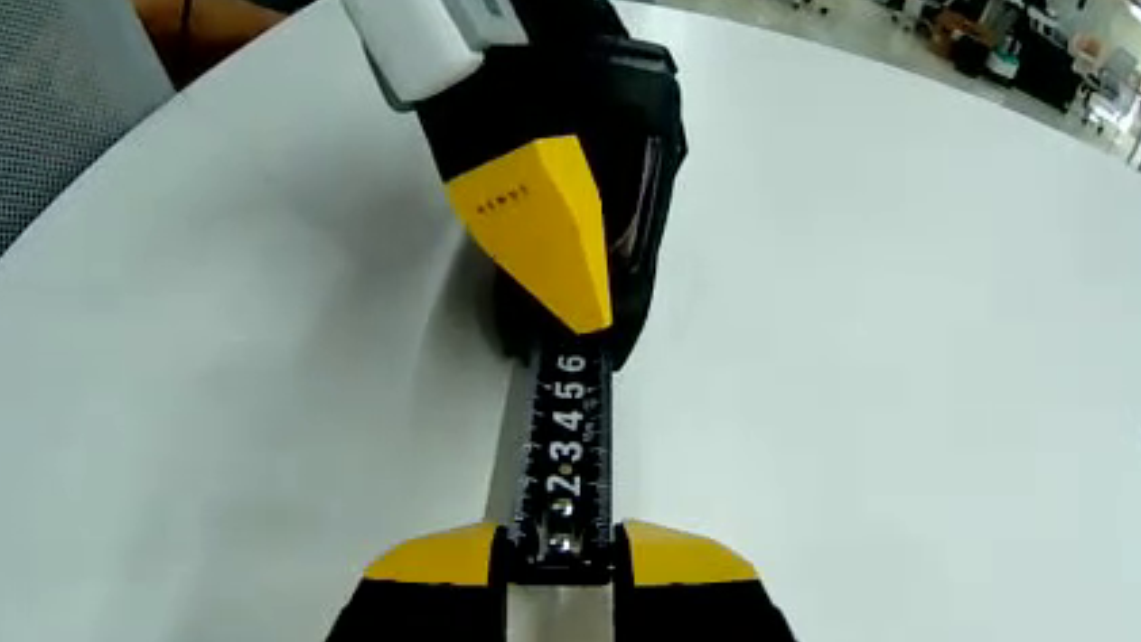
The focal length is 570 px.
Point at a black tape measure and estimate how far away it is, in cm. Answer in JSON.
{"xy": [562, 526], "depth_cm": 11.7}
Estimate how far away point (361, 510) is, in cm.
13.4
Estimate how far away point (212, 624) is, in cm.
9.9
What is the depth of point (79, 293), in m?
0.168
